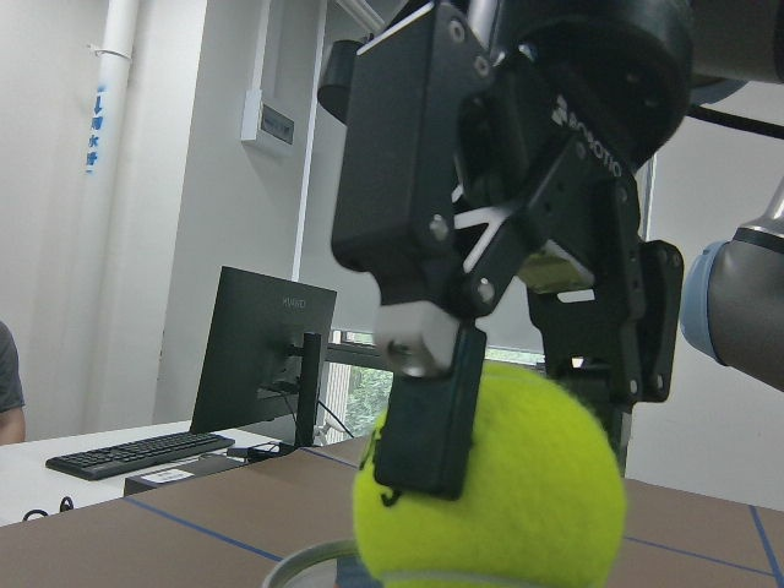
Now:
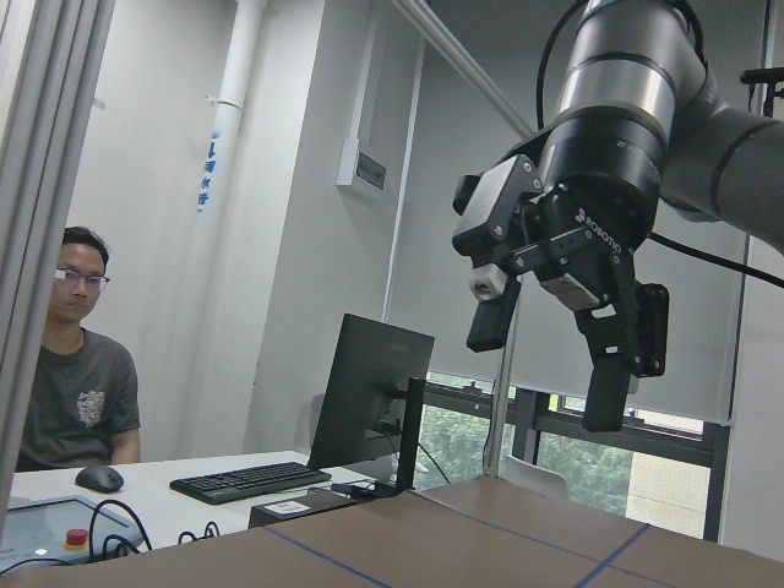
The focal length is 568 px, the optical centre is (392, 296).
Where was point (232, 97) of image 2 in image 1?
[117, 46]
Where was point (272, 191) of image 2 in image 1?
[168, 148]
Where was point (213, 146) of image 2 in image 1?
[100, 100]
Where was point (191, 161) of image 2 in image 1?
[78, 118]
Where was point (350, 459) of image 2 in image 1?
[243, 421]
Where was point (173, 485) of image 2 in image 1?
[48, 463]
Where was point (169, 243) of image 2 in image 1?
[58, 208]
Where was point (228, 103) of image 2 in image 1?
[113, 53]
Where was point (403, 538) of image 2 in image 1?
[284, 496]
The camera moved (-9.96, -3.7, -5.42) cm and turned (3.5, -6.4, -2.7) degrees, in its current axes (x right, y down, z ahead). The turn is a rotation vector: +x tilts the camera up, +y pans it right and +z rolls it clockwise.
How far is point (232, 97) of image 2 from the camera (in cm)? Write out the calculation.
Same point in image 1: (117, 46)
Lens distortion: small
Without the rotation = (117, 46) rotated by (-3.5, 6.4, 2.7) degrees = (207, 86)
Disparity in x = 207 − 232 = -25 px
Pixels from centre = 207 − 392 = -185 px
Depth = (focal length × move right − pixels from centre × move ahead) ÷ disparity = (568 × (-9.96) − (-185) × (-5.42)) ÷ (-25) = (-5657.28 − 1002.7) ÷ (-25) = -6659.98 ÷ (-25) = 266.4 cm
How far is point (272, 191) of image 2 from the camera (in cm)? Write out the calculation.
Same point in image 1: (168, 148)
Lens distortion: small
Without the rotation = (168, 148) rotated by (-3.5, 6.4, 2.7) degrees = (247, 181)
Disparity in x = 247 − 272 = -25 px
Pixels from centre = 247 − 392 = -145 px
Depth = (focal length × move right − pixels from centre × move ahead) ÷ disparity = (568 × (-9.96) − (-145) × (-5.42)) ÷ (-25) = (-5657.28 − 785.9) ÷ (-25) = -6443.18 ÷ (-25) = 257.7 cm
